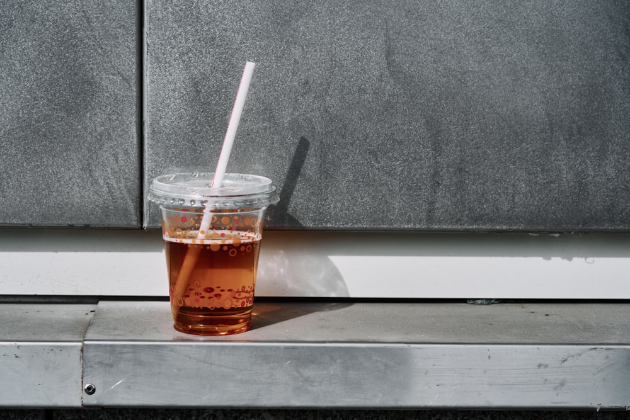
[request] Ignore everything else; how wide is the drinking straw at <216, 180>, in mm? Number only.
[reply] 8
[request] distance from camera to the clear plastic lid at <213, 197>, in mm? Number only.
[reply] 782
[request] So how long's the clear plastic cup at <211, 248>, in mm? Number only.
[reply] 120
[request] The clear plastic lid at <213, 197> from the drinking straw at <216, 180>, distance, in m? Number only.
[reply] 0.021
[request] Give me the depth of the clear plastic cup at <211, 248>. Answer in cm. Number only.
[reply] 78.0
